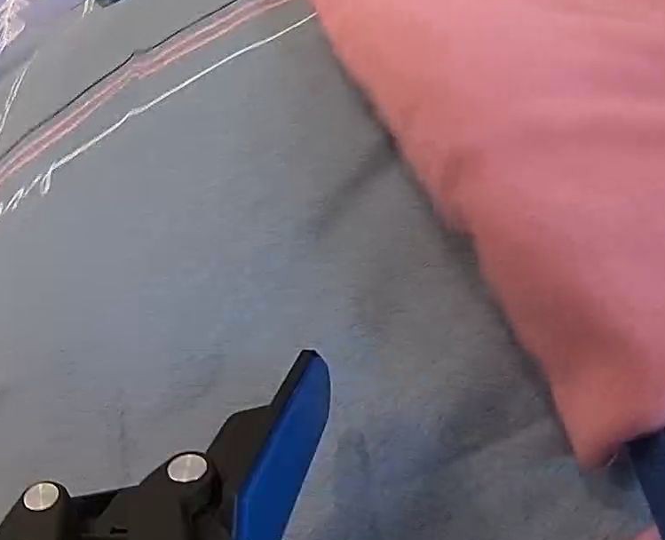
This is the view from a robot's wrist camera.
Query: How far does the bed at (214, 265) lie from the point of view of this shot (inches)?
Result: 6.9
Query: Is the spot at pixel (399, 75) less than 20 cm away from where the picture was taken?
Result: yep
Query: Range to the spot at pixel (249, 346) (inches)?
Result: 6.0
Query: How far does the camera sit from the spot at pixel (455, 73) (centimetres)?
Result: 13.8
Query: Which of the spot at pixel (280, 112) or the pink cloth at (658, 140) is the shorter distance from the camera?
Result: pink cloth at (658, 140)
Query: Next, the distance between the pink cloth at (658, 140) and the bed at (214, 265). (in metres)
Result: 0.135
